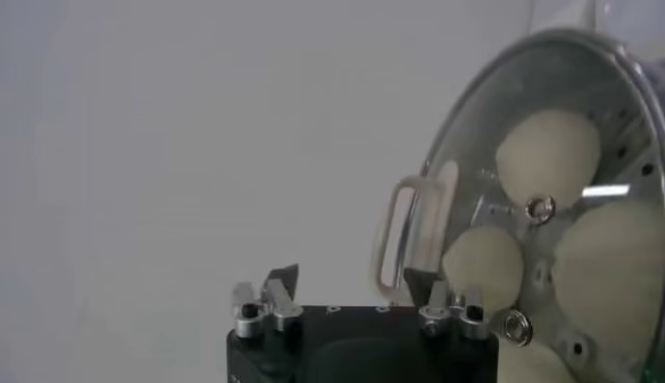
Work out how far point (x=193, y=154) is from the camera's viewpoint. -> 0.552m.
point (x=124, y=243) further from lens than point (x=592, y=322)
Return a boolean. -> True
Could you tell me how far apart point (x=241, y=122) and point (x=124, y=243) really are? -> 0.261m.
